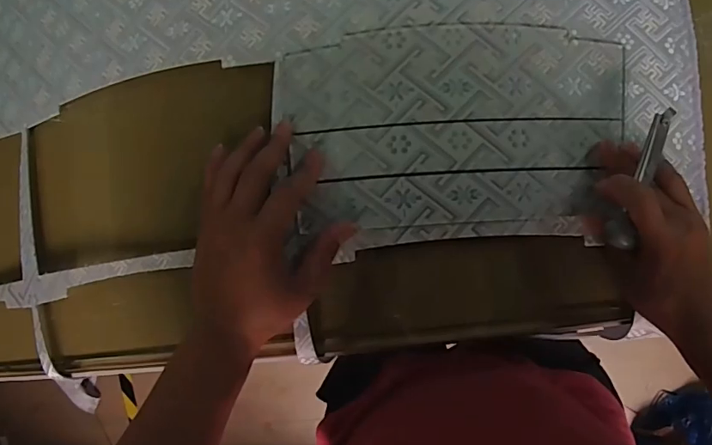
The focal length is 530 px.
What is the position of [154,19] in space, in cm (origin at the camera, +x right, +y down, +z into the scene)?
(-19.1, -18.2, 42.7)

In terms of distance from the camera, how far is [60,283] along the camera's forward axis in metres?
0.435

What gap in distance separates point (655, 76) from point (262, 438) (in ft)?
4.180

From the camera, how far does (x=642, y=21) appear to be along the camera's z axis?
0.371 metres

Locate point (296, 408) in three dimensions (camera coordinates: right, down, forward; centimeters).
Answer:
(-18.6, 51.0, 142.2)

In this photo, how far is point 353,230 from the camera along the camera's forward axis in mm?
402

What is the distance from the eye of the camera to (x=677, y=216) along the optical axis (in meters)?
0.316

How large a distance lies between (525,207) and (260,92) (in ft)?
0.757

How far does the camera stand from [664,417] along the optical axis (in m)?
1.155

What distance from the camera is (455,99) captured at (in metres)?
0.392

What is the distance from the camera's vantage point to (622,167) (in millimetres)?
370

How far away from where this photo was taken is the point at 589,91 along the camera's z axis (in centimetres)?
37.9

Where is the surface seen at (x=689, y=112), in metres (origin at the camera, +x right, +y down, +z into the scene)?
(0.264, -0.100, 0.364)

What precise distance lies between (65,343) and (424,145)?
15.36 inches

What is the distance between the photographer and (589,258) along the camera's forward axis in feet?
1.267
